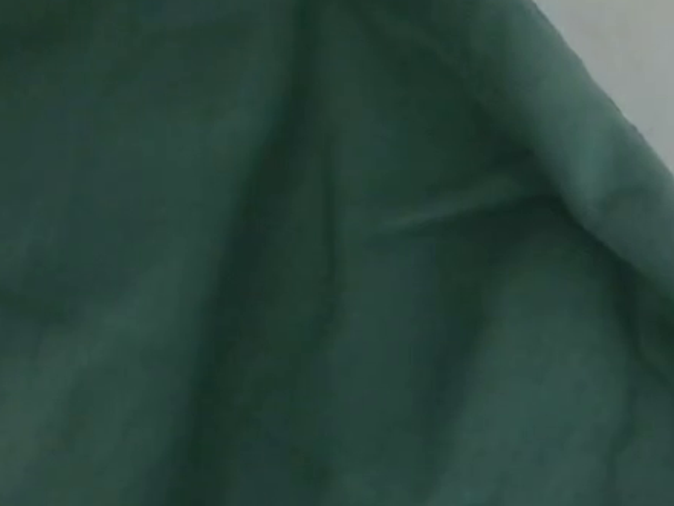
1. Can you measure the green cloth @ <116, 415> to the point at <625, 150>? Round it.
Around 11 centimetres.
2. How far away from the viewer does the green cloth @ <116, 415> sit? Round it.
Around 28 centimetres.
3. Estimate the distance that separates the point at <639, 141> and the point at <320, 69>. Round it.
Around 6 centimetres.
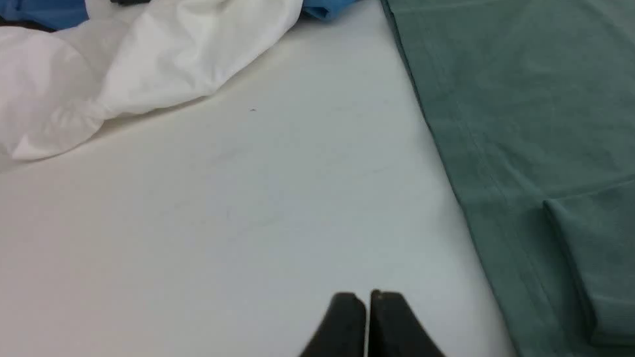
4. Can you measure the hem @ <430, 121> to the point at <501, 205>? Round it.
Around 9 centimetres.
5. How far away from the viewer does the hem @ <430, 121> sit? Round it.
Around 36 centimetres.
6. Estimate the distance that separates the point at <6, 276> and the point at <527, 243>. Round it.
Around 28 centimetres.
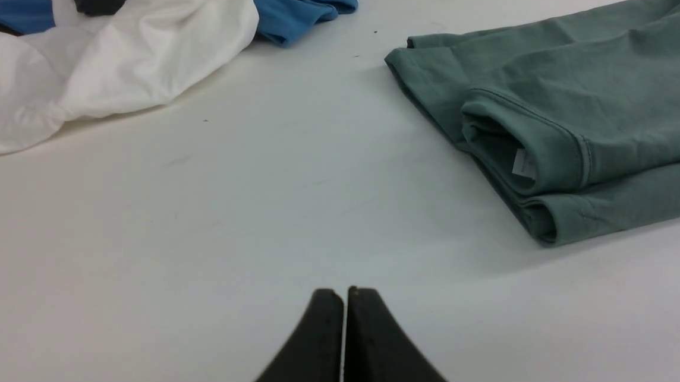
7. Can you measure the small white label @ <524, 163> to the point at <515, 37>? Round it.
Around 19 centimetres.
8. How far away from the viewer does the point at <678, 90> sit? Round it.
Around 34 centimetres.
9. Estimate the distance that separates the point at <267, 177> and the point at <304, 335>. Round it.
Around 26 centimetres.
